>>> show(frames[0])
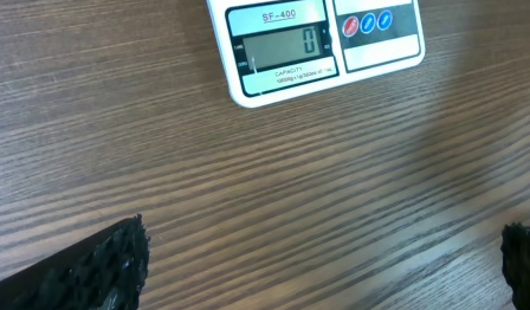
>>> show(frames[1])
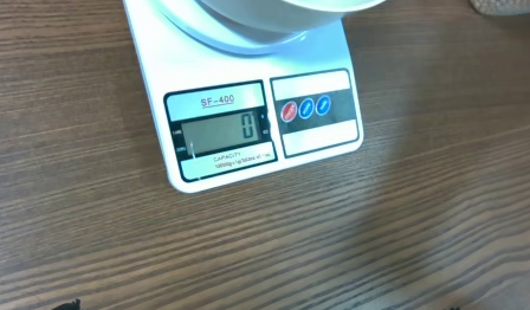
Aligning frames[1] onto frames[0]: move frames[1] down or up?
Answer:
up
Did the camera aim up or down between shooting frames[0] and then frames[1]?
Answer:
up
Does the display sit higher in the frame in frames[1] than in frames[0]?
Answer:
no
